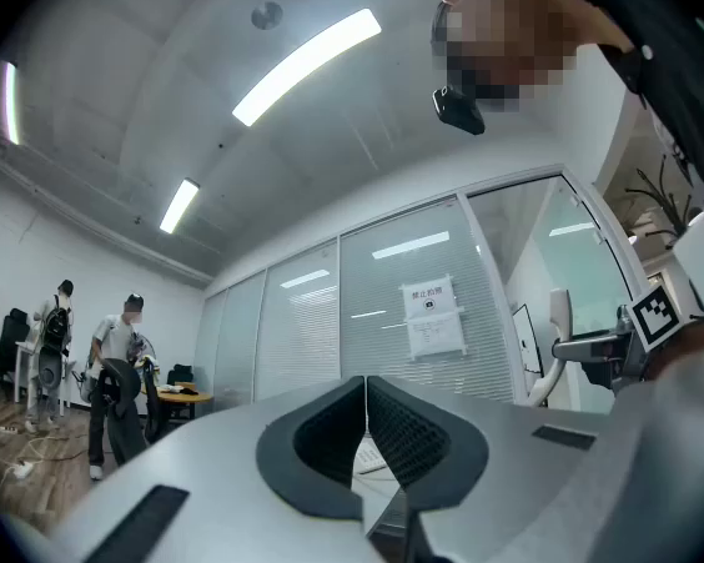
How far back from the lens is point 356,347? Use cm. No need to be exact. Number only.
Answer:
127
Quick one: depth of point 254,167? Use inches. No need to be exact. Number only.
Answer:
88
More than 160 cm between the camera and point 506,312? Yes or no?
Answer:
No.
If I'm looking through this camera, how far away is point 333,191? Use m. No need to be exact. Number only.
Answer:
2.09
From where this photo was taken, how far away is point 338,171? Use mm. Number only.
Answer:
2221
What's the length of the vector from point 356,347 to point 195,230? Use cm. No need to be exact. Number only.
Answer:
401
